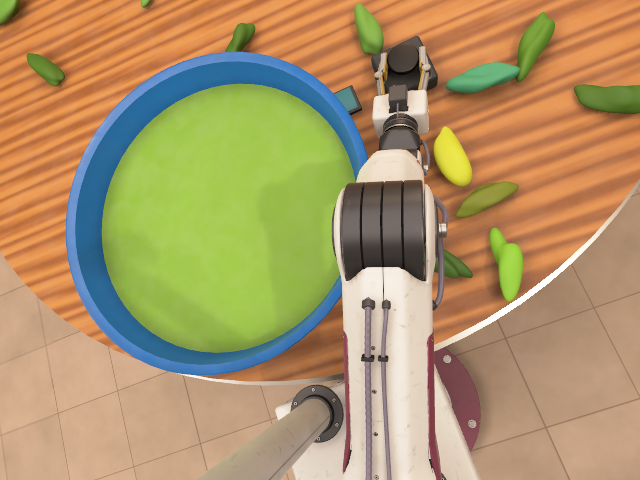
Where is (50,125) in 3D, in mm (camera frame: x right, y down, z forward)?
(-718, -305, 1136)

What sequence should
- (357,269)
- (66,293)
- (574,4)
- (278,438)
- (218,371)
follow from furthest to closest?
1. (66,293)
2. (574,4)
3. (218,371)
4. (278,438)
5. (357,269)

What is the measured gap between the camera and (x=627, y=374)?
136.9 centimetres

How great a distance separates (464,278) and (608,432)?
0.981m

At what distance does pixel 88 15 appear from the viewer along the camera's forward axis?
3.858 ft

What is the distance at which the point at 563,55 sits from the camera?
33.99 inches

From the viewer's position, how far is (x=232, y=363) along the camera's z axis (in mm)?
739

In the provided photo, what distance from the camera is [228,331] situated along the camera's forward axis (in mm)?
812

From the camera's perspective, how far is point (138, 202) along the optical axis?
91.0 centimetres

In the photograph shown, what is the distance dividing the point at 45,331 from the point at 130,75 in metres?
1.358

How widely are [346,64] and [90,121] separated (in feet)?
2.220

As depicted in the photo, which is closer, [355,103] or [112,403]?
[355,103]

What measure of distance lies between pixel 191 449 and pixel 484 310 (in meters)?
1.346

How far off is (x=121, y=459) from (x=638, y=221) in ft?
6.918

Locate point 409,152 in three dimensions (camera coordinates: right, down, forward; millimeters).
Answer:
(140, -136, 665)

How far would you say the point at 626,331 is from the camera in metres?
1.391

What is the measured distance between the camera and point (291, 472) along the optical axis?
1.549 meters

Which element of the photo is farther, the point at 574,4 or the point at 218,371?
the point at 574,4

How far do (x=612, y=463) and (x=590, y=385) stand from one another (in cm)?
23.5

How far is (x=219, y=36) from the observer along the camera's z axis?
3.490ft

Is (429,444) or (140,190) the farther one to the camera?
(140,190)

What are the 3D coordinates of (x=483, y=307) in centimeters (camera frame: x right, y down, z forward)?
(31.1, 12.9, 81.2)

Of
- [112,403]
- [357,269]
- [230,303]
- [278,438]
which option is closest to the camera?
[357,269]
